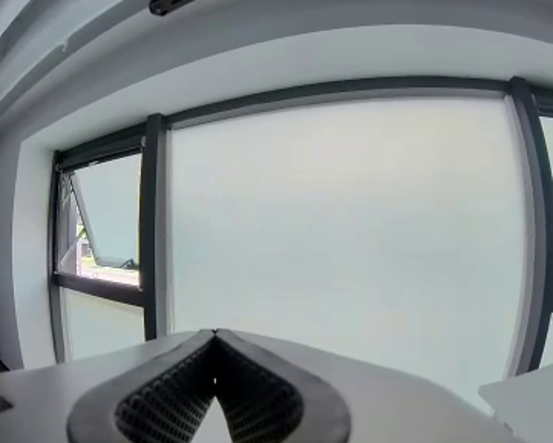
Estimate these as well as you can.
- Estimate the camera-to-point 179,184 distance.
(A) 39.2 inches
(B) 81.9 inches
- A
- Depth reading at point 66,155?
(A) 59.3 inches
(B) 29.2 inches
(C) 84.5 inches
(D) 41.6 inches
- D
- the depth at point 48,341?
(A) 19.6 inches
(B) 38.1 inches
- B
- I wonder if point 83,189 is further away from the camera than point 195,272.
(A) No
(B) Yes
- B
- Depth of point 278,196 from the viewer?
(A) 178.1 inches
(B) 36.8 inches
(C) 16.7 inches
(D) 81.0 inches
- B
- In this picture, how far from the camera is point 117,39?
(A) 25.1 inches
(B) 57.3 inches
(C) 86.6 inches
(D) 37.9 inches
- A
